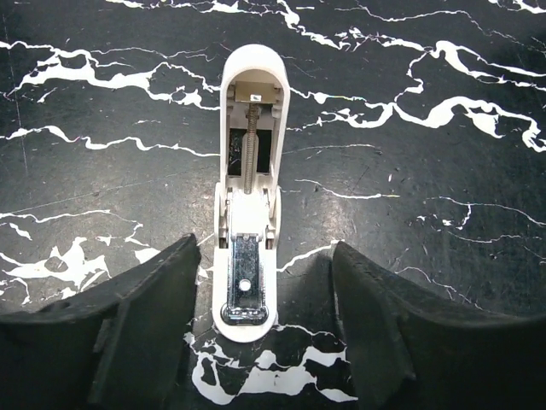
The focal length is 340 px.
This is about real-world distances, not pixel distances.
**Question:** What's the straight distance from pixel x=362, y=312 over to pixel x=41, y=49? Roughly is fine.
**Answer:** It comes to 20 cm.

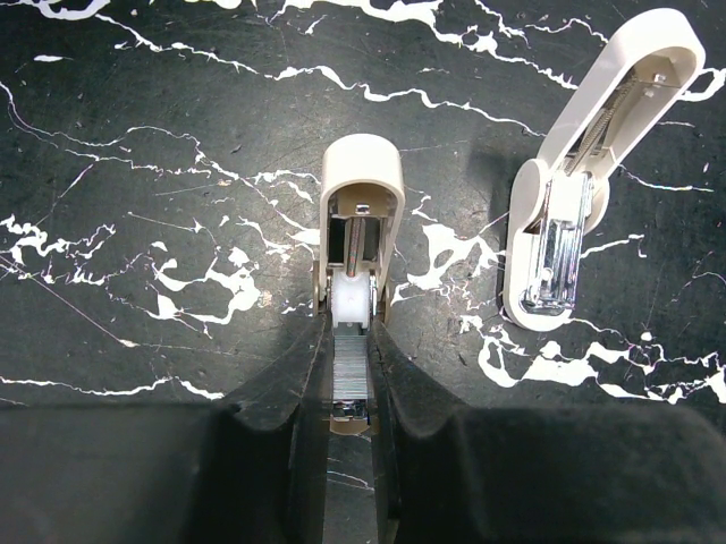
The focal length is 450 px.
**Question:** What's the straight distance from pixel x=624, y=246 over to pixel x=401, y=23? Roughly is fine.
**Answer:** It comes to 13 cm.

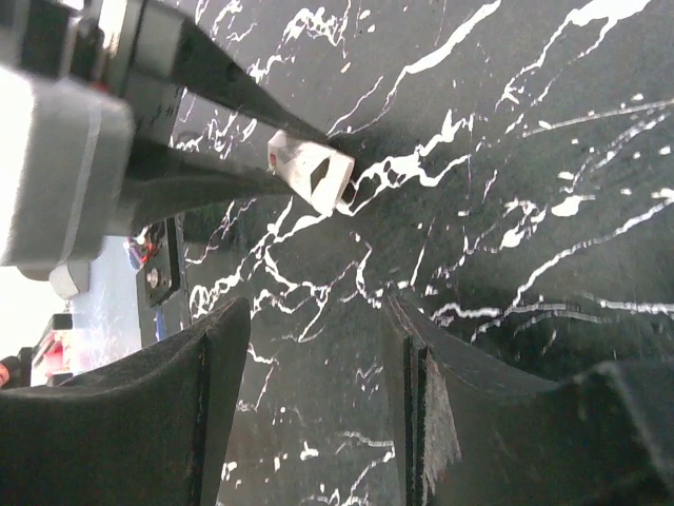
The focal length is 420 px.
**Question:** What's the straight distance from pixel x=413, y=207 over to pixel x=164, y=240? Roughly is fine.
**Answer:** It comes to 29 cm.

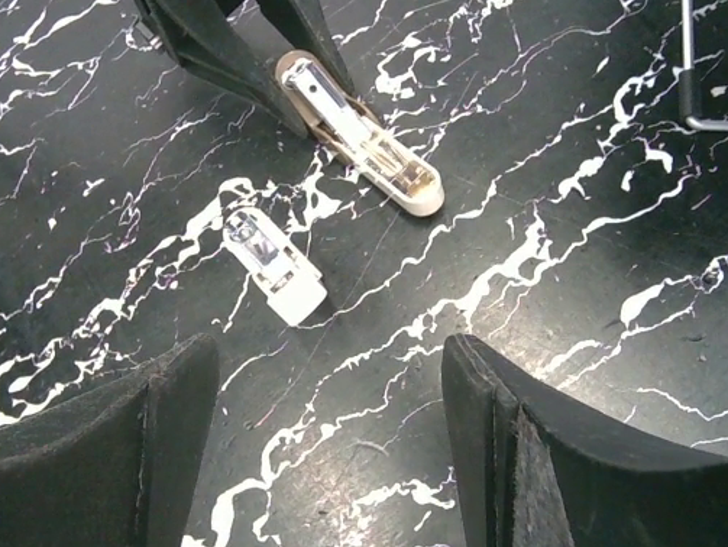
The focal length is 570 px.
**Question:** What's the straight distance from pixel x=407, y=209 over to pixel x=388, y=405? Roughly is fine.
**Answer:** It comes to 10 cm.

